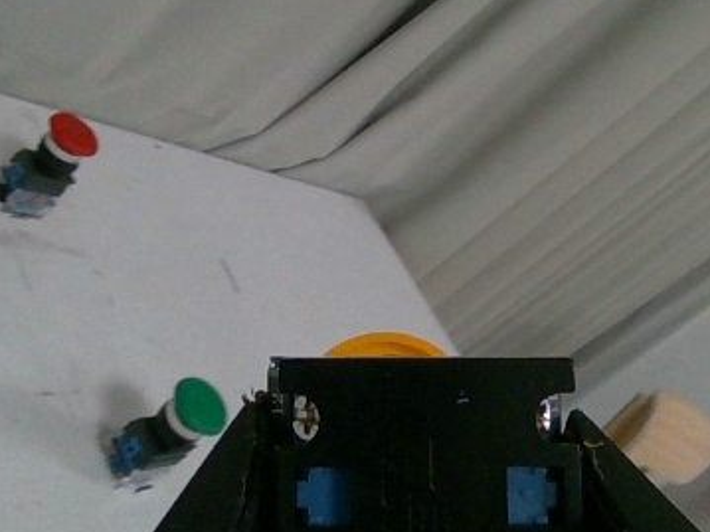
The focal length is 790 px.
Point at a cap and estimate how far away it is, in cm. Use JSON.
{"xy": [198, 402], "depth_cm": 45.3}
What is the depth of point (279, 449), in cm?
8.7
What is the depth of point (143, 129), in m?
0.738
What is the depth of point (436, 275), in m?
1.241
